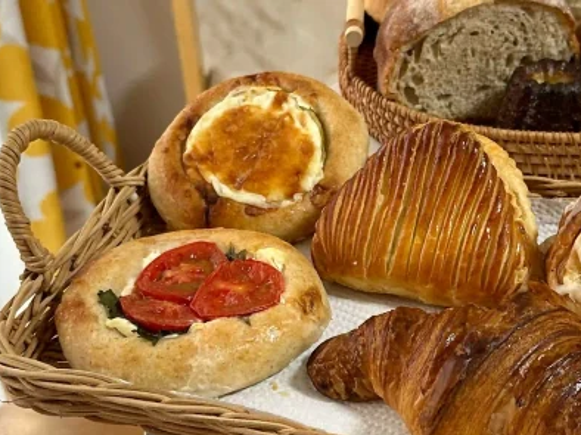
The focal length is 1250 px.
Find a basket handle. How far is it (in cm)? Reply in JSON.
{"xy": [12, 193], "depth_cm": 50.1}
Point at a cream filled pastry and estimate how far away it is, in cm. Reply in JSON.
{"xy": [257, 155], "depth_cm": 57.2}
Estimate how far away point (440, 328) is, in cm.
46.2
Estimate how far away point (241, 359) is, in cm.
48.1
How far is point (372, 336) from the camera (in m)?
0.48
